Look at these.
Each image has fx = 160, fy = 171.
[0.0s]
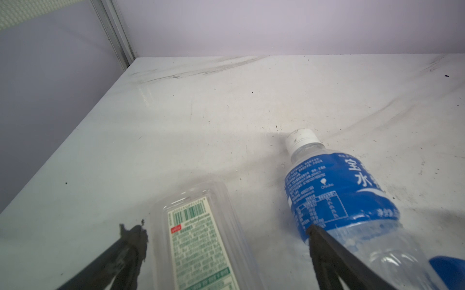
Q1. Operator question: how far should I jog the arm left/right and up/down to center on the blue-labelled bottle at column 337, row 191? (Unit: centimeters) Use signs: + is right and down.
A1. +7.0, -1.4

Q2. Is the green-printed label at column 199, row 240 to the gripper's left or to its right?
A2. left

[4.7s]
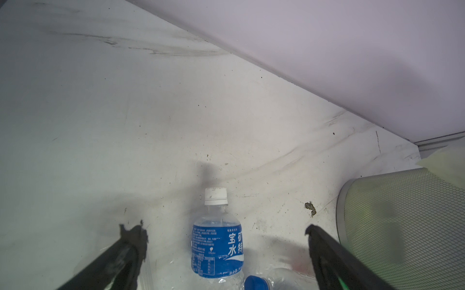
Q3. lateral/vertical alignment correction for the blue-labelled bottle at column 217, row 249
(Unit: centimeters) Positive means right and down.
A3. -1.3, +9.1

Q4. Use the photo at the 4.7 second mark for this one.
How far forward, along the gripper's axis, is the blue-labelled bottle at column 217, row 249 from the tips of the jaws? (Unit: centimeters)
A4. 4.8

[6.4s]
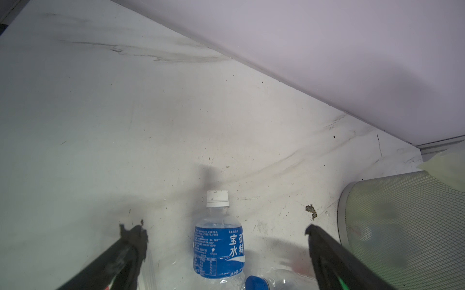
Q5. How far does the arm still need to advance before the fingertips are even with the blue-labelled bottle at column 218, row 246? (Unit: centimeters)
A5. 5.3

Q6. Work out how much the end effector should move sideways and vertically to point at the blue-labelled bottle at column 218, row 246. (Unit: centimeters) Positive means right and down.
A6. -1.2, +9.4

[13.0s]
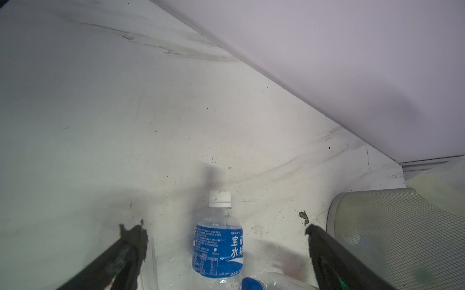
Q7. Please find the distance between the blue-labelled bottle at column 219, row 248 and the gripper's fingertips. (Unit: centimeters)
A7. 11.1

